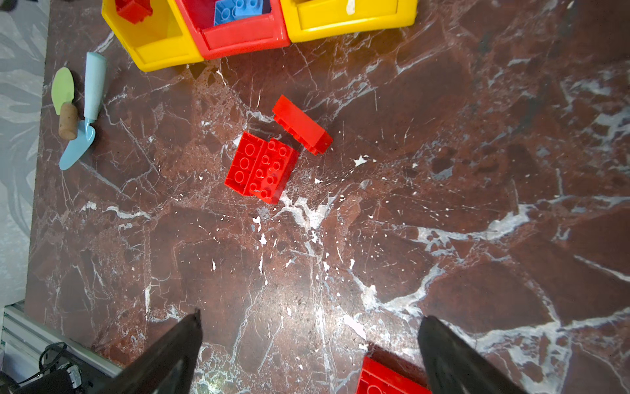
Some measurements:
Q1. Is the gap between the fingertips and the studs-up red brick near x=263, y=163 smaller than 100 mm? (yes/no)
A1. no

